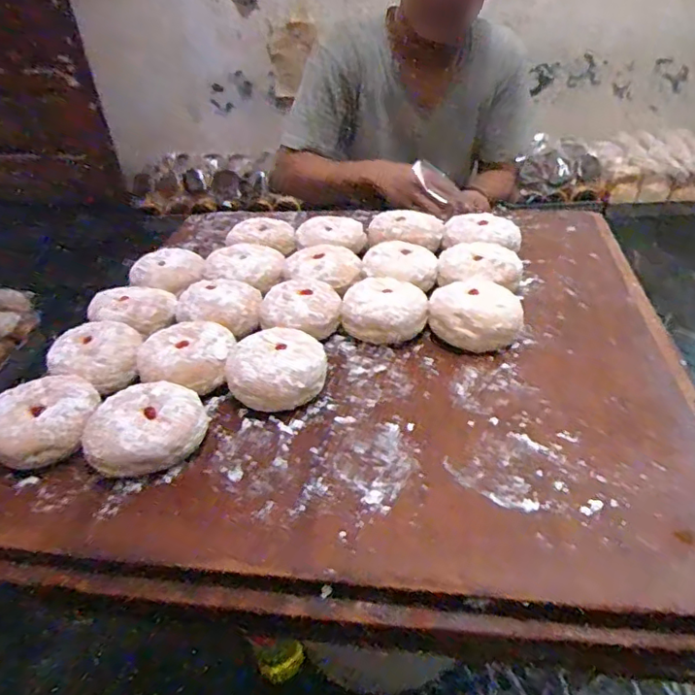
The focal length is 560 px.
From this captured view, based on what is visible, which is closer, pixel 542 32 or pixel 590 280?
pixel 590 280

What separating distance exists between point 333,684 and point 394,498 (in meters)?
0.49

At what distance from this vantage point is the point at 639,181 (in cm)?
176.4

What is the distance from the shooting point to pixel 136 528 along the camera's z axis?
1.284ft

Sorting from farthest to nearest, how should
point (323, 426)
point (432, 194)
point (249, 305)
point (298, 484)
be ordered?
point (432, 194)
point (249, 305)
point (323, 426)
point (298, 484)

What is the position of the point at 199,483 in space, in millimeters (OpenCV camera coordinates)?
(-110, 101, 414)

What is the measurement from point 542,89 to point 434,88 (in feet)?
3.75

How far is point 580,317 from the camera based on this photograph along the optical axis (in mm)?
553

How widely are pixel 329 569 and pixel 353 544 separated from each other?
0.02 metres

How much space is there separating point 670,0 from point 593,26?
242 millimetres

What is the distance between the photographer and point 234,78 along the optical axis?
2.15m

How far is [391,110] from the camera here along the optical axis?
3.651 feet

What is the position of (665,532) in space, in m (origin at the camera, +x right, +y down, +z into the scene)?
(0.204, 0.119, 0.359)

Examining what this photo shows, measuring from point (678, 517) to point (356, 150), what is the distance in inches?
37.98

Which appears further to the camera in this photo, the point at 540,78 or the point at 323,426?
the point at 540,78

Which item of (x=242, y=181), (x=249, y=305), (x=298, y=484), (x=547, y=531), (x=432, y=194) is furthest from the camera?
(x=242, y=181)

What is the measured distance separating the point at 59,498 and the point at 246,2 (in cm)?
211.8

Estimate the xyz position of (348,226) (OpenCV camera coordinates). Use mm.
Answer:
(2, -151, 699)

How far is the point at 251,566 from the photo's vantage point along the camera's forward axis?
0.36m

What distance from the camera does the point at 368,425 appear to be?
1.481 ft

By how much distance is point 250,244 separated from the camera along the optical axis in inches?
26.22

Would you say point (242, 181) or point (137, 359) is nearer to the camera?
point (137, 359)

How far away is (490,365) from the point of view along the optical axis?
50.4 centimetres
